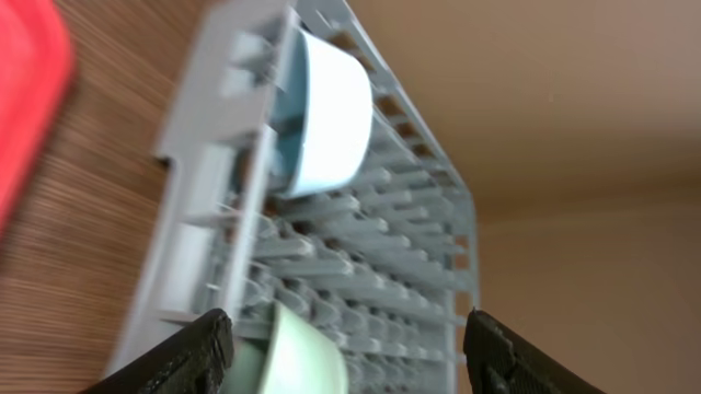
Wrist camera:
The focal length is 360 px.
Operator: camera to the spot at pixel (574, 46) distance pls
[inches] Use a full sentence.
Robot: The camera is separated from the spot at pixel (574, 46) by 14.0 inches.
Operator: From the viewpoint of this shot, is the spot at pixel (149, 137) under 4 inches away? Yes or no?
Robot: No
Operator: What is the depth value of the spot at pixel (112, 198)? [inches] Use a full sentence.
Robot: Measured from the camera, the spot at pixel (112, 198) is 8.6 inches away.
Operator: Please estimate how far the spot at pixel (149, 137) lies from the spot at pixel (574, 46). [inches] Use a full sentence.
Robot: The direct distance between the spot at pixel (149, 137) and the spot at pixel (574, 46) works out to 15.7 inches.
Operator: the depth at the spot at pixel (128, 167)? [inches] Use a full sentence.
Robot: From where the picture was taken, the spot at pixel (128, 167) is about 9.1 inches away.
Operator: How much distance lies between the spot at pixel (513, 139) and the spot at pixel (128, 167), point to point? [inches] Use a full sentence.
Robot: From the spot at pixel (513, 139) to the spot at pixel (128, 167) it is 18.8 inches.
